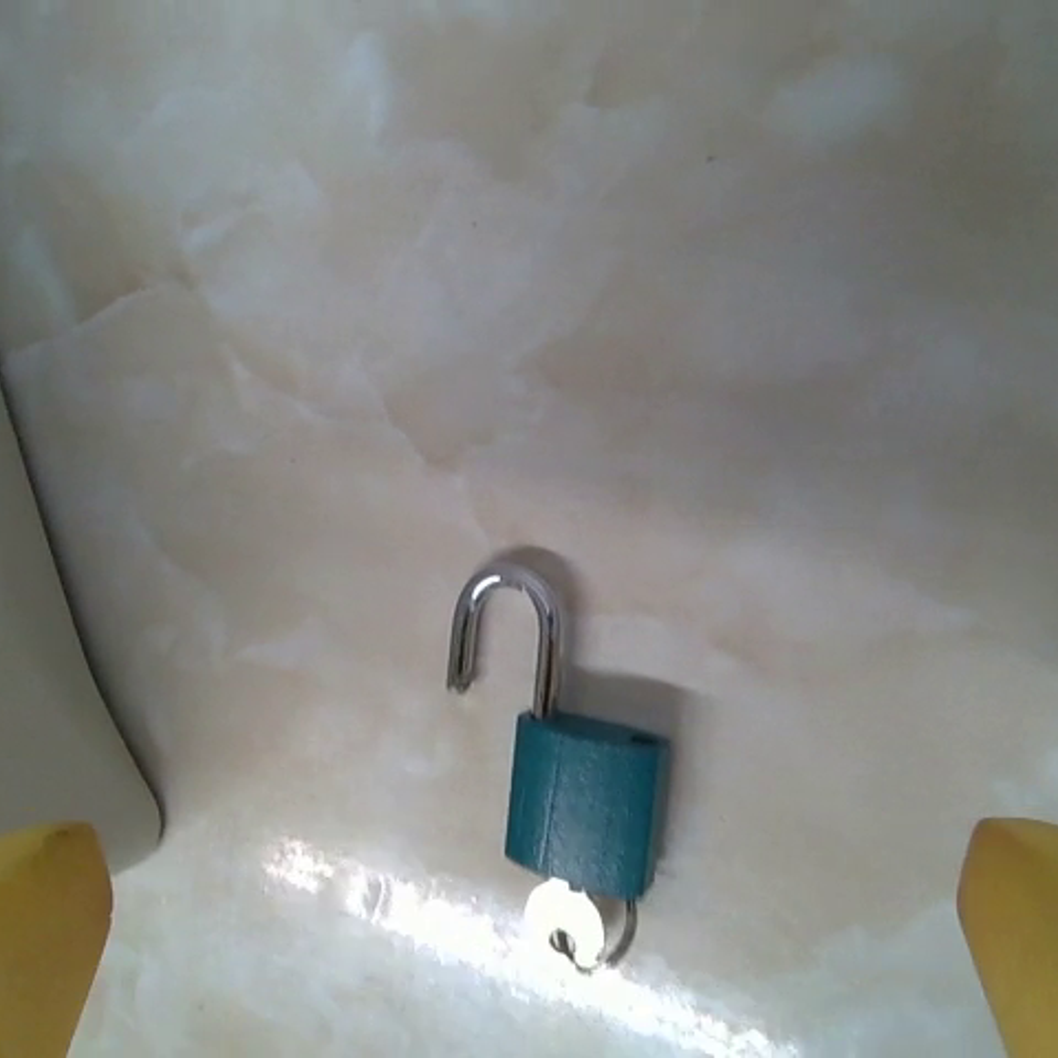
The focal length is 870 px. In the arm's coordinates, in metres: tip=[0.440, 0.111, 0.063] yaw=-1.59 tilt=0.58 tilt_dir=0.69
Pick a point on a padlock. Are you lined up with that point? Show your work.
Padlock: at (585, 805)
Spot straight below the gripper: (637, 766)
Gap right in the image: about -0.009 m
Gap up in the image: about -0.007 m
Image right, in the arm's axes = (cos(yaw), sin(yaw)) = (cos(-1.59), sin(-1.59)) = (-0.019, -1.000)
Image up, in the arm's axes = (-sin(yaw), cos(yaw)) = (1.000, -0.019)
Move = gap right * image right + gap up * image up = -0.009 * (-0.019, -1.000) + (-0.007) * (1.000, -0.019) = (-0.007, 0.009) m
Target = tip + move = (0.440, 0.111) + (-0.007, 0.009) = (0.433, 0.120) m
Length of the move = sqrt((-0.007)^2 + 0.009^2) = 0.011 m
Lined up (within 0.02 m)? 0.011 < 0.02, so yes
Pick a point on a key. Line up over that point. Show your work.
Key: at (574, 922)
Spot straight below the gripper: (637, 766)
Gap right in the image: about -0.012 m
Gap up in the image: about -0.029 m
Image right, in the arm's axes = (cos(yaw), sin(yaw)) = (cos(-1.59), sin(-1.59)) = (-0.019, -1.000)
Image up, in the arm's axes = (-sin(yaw), cos(yaw)) = (1.000, -0.019)
Move = gap right * image right + gap up * image up = -0.012 * (-0.019, -1.000) + (-0.029) * (1.000, -0.019) = (-0.029, 0.013) m
Target = tip + move = (0.440, 0.111) + (-0.029, 0.013) = (0.411, 0.124) m
Length of the move = sqrt((-0.029)^2 + 0.013^2) = 0.032 m
Already lined up (within 0.02 m)? 0.032 >= 0.02, so no
